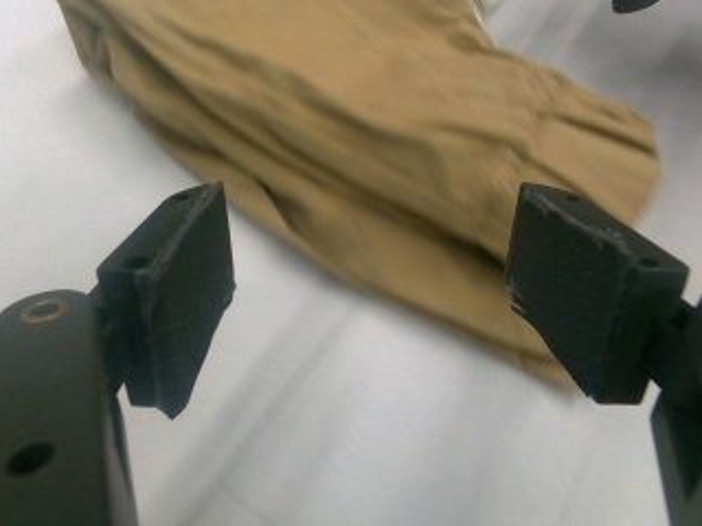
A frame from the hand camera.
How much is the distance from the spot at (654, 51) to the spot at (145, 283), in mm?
Roughly 318 mm.
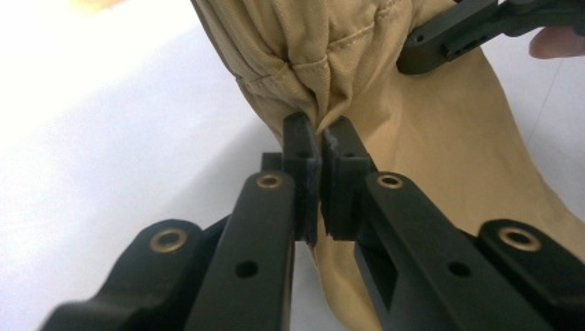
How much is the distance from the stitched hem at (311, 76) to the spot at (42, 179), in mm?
Roughly 156 mm.
